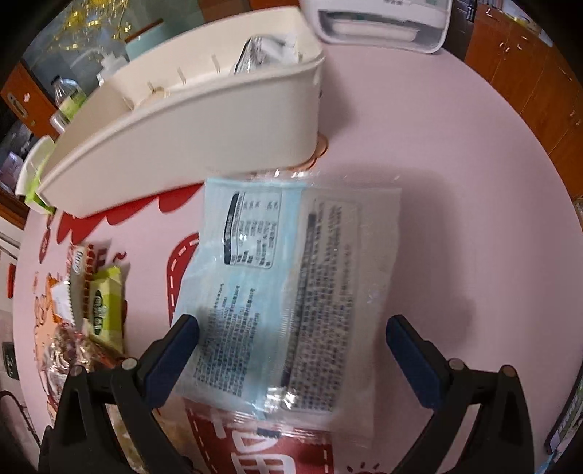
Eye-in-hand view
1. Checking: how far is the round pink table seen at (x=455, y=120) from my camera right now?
The camera is separated from the round pink table seen at (x=455, y=120) by 17.1 cm.
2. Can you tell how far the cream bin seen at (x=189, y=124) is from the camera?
The cream bin seen at (x=189, y=124) is at a depth of 10.6 cm.
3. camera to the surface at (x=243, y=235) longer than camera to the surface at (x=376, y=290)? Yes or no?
yes
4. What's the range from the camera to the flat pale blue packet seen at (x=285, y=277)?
In this image, the depth of the flat pale blue packet seen at (x=285, y=277) is roughly 10.9 cm.
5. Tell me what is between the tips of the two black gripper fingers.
A flat, pale blue packet is between the fingertips.
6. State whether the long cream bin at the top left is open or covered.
The cream bin is open at the top.
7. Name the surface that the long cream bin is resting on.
The pink patterned table
